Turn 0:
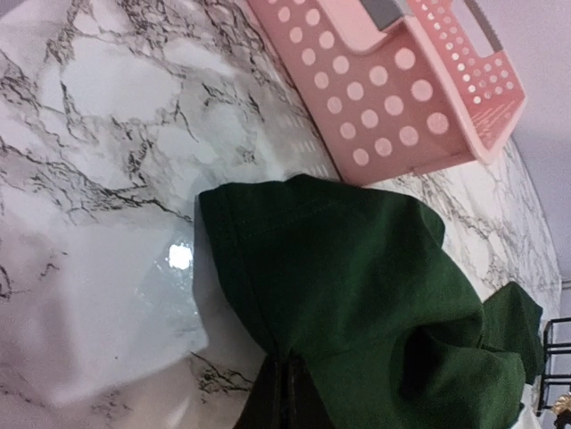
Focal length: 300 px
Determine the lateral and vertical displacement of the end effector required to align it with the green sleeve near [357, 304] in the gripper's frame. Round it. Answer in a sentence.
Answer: Lining the jaws up with the green sleeve near [357, 304] requires a translation of 3 cm right and 0 cm up.
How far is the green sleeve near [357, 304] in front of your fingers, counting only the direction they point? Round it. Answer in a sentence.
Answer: Moving straight along its axis, the tool tip reaches the level of the green sleeve near [357, 304] after 3 cm.
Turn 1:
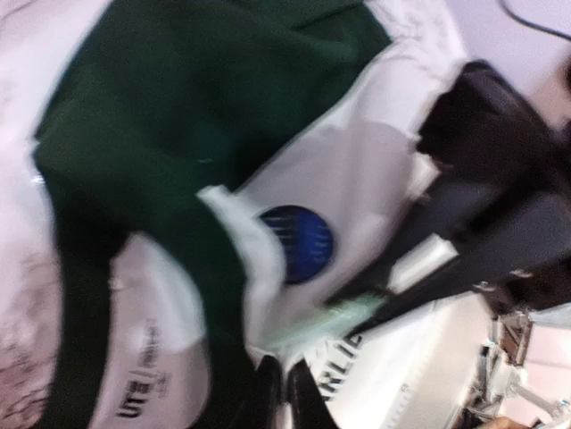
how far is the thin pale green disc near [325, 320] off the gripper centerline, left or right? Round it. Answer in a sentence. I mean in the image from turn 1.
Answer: In the left-right direction, the thin pale green disc near [325, 320] is displaced from the claw by 1 cm right.
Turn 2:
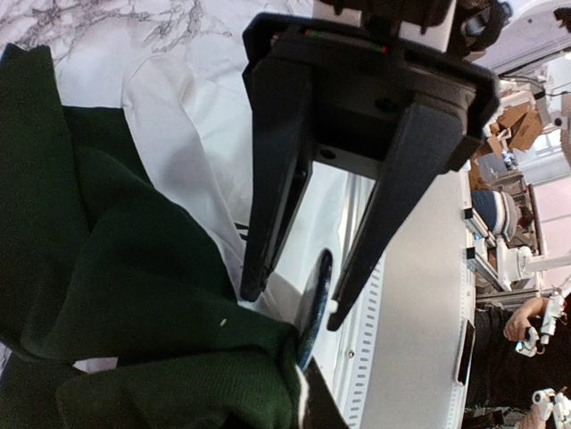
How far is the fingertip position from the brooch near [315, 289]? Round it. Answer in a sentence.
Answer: The distance separating the brooch near [315, 289] from the fingertips is 3 cm.
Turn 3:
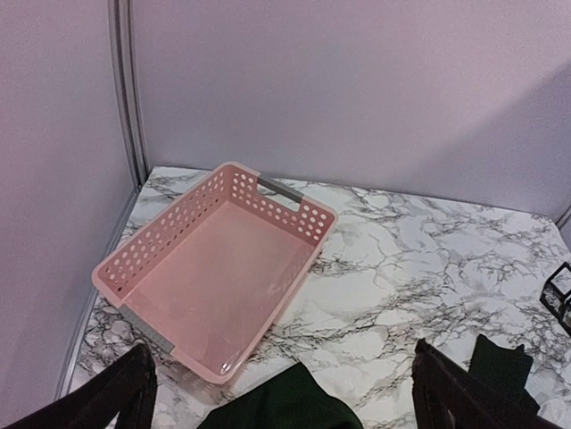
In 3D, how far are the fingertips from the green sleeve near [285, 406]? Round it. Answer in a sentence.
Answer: The distance separating the green sleeve near [285, 406] from the fingertips is 27 cm.
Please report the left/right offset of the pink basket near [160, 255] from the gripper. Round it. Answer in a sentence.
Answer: The lateral move that lines the hand up with the pink basket near [160, 255] is 18 cm left.
